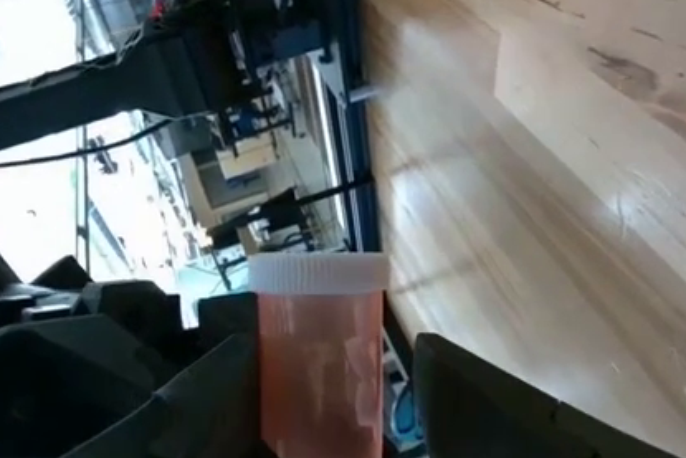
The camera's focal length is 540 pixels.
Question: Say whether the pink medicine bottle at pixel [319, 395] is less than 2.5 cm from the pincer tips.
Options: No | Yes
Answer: Yes

